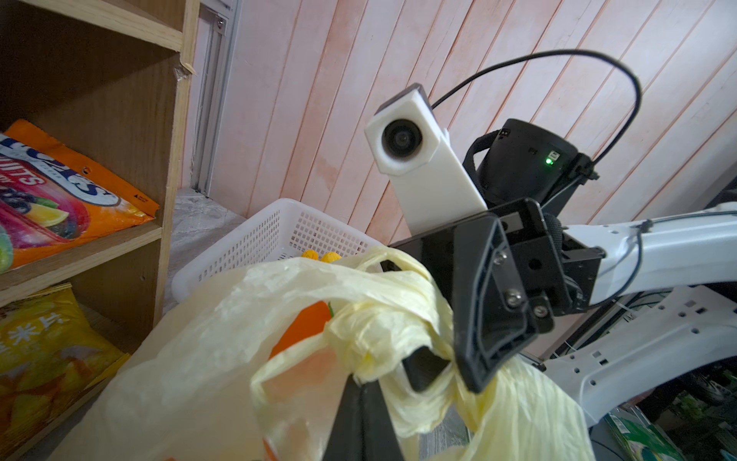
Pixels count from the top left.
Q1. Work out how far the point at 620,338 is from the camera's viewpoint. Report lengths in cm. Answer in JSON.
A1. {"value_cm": 31.4}

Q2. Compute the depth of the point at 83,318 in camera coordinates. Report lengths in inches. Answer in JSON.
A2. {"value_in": 10.7}

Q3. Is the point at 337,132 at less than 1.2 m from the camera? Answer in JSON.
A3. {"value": true}

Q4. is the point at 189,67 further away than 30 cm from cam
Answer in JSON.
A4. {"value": false}

